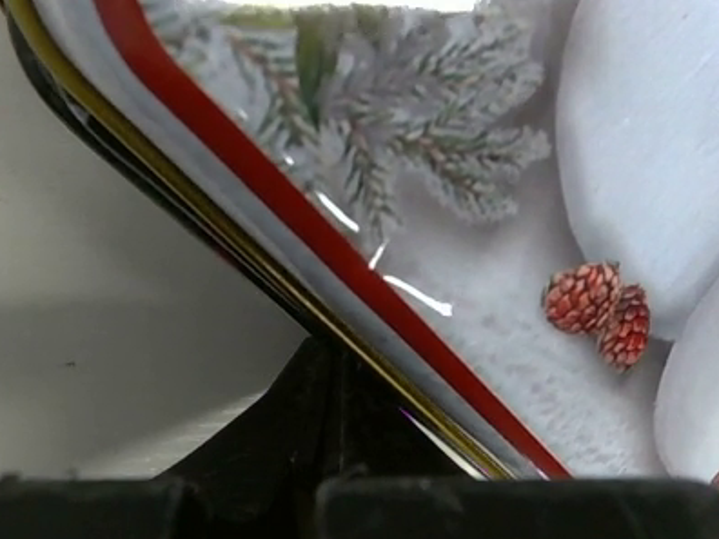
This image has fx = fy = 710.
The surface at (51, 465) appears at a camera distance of 5.0 in.
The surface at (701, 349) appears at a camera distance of 4.2 in.
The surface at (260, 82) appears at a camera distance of 2.6 in.
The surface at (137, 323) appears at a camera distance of 4.9 in.
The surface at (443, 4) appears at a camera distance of 2.8 in.
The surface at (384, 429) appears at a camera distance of 3.7 in.
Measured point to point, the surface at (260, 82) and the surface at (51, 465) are 3.7 in apart.
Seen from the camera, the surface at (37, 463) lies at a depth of 4.9 in.
